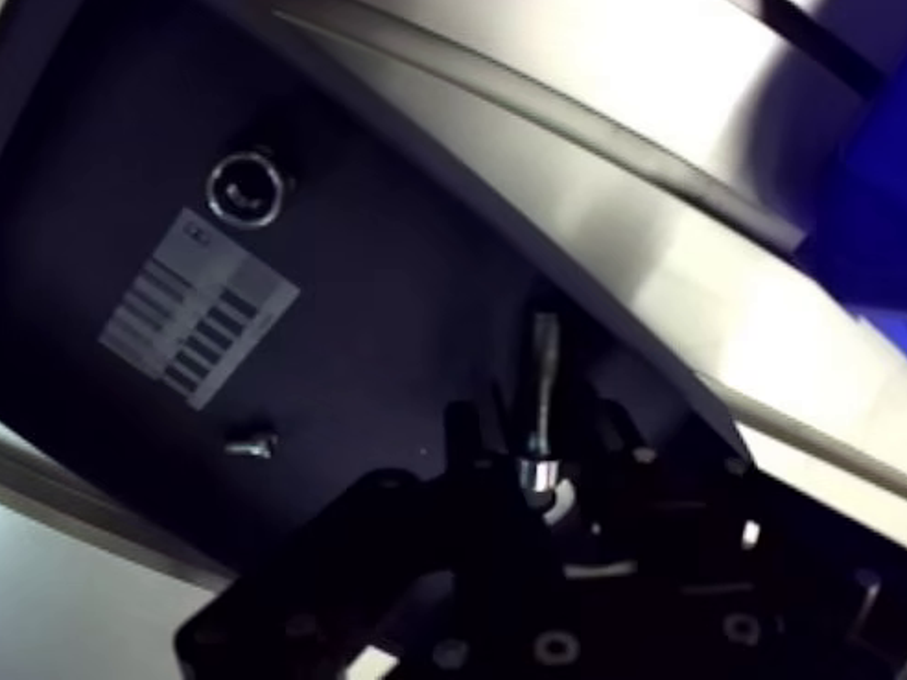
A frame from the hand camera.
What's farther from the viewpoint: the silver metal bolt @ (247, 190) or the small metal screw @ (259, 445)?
small metal screw

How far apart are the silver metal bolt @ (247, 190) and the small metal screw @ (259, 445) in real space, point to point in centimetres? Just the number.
7

